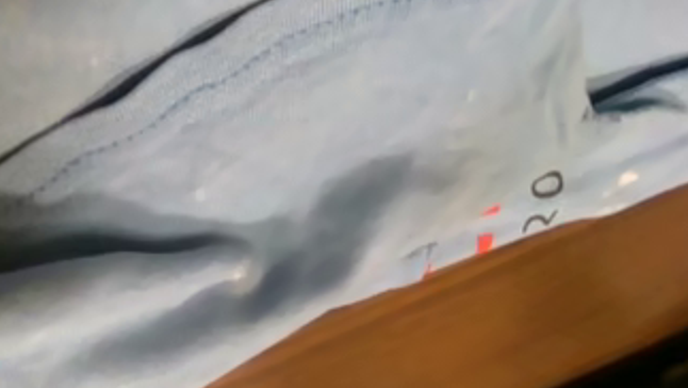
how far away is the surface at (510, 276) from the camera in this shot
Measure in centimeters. Its depth is about 30.2 centimeters.
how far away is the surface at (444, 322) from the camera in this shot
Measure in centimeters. Its depth is about 30.2 centimeters.
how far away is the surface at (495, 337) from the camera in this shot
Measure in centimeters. Its depth is about 34.7 centimeters.
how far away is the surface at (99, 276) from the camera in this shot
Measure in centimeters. Its depth is about 14.0 centimeters.
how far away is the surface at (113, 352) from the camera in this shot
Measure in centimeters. Its depth is about 15.5 centimeters.
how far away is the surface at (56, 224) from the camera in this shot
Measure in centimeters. Its depth is about 14.3 centimeters.
